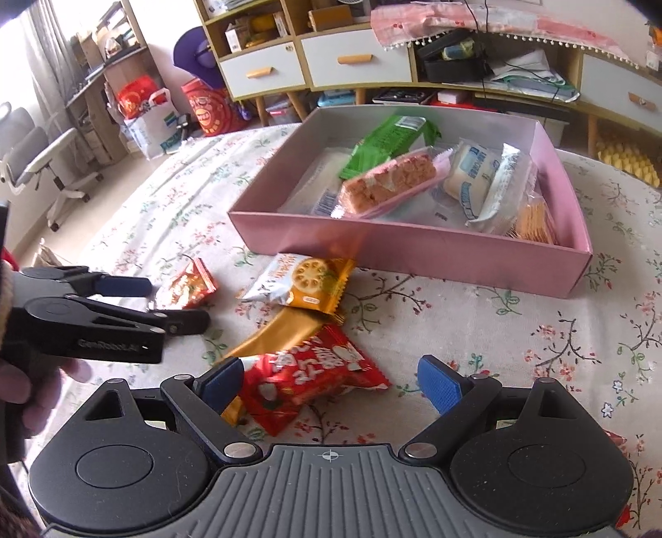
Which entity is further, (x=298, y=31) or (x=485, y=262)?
(x=298, y=31)

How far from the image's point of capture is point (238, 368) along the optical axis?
0.119m

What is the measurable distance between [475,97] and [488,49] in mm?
189

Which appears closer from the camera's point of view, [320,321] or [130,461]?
[130,461]

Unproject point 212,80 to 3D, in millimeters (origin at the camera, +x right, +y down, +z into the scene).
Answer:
(-537, -921, 1090)

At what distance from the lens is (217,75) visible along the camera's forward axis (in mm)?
1074

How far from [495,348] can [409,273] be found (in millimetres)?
78

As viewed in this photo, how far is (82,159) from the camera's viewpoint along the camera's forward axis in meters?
1.773

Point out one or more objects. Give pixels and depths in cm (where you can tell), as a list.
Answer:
- gold bar (281, 329): 18.7 cm
- office chair (37, 166)
- red packet (310, 373): 14.6 cm
- pink box (414, 253): 19.0 cm
- orange-and-white biscuit packet (301, 281): 19.7 cm

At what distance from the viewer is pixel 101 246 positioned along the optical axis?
1.133 feet

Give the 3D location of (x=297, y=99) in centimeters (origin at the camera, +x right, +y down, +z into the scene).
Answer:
(-13.5, -73.9, 106.4)

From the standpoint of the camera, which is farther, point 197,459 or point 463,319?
point 463,319

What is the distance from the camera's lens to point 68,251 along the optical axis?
120.2 cm

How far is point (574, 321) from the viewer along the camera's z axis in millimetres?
157

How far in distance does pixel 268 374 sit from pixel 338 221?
0.101 meters

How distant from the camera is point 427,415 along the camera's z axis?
0.150 meters

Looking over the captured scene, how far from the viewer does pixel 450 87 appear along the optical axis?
0.778 meters

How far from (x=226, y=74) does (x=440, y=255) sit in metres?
1.298
